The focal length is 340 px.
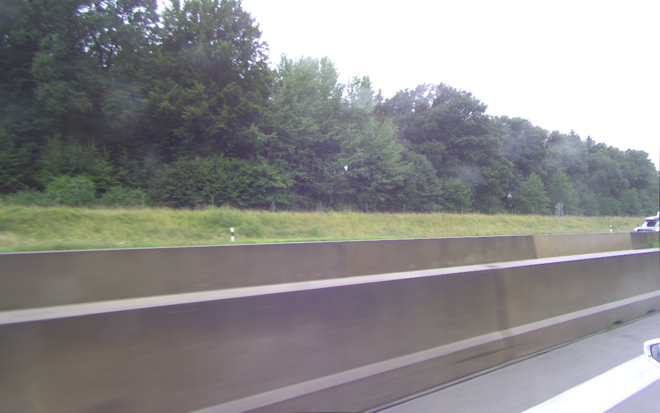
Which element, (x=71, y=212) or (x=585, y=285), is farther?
(x=71, y=212)

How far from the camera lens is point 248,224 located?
2489cm

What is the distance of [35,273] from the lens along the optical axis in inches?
152

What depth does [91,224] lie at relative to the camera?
21487 mm

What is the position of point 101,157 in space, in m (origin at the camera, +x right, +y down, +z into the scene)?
(-24.30, -5.18, 35.60)

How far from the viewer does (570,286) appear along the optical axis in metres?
4.18

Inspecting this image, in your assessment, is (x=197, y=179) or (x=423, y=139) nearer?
(x=197, y=179)

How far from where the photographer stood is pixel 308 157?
142ft

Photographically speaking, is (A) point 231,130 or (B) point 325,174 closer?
(A) point 231,130

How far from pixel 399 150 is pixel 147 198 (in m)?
36.5

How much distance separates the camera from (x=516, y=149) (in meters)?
74.1

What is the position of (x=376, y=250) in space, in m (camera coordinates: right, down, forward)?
(0.83, 0.74, 6.38)

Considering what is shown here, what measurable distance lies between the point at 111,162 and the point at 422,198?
137ft

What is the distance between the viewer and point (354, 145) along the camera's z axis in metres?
43.9

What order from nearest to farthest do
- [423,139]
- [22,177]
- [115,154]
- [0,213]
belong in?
[0,213] → [22,177] → [115,154] → [423,139]

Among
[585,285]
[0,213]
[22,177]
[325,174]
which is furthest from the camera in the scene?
[325,174]

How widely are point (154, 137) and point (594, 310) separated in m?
46.8

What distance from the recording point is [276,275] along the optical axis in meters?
5.36

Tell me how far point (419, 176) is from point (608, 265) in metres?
48.5

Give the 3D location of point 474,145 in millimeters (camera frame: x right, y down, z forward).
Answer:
(25689, -11033, 61405)

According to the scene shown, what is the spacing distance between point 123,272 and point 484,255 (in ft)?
23.8

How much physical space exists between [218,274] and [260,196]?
112 feet

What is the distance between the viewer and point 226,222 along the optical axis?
85.2 feet
